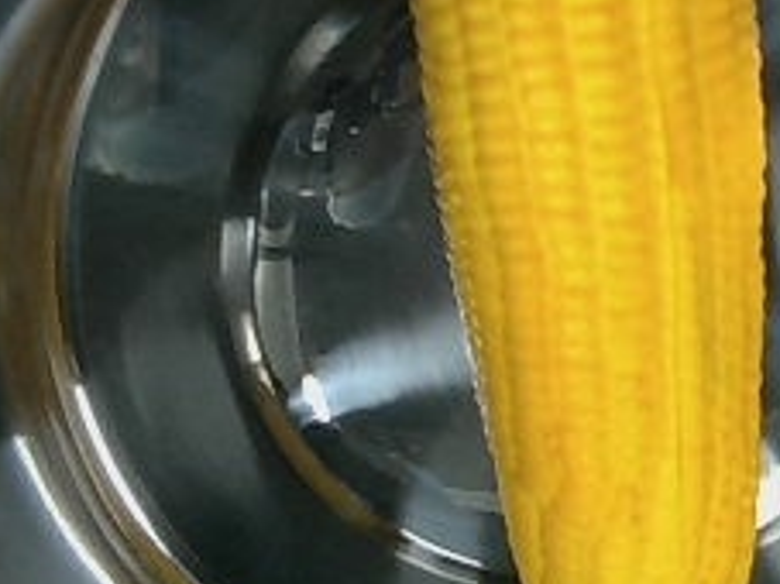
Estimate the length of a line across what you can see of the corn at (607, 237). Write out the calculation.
Physical size ≈ 4.8 cm
Endpoints: (451, 261), (760, 214)
Size in the image = √((760 - 451)² + (261 - 214)²) = 313 px
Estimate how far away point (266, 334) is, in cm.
28.8
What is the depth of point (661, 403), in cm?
24.1
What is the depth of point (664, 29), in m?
0.223
